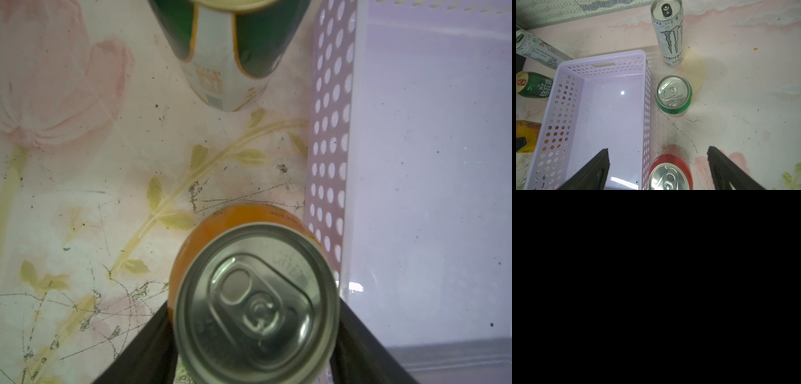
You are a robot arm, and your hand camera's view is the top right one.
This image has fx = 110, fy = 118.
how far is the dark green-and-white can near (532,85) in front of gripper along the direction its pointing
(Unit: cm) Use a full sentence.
In the pointing direction, the distance still to close between the jaws and the dark green-and-white can near (532,85) is 17.7 cm.
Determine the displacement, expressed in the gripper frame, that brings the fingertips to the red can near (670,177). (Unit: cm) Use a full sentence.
I can touch the red can near (670,177) with my fingertips by moving 1.6 cm to the right, 7.0 cm down and 1.8 cm forward.
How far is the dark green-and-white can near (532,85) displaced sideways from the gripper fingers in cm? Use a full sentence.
The lateral move that lines the hand up with the dark green-and-white can near (532,85) is 31.3 cm to the left.
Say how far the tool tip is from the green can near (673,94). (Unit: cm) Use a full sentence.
From the fingertips, the distance to the green can near (673,94) comes to 9.3 cm.
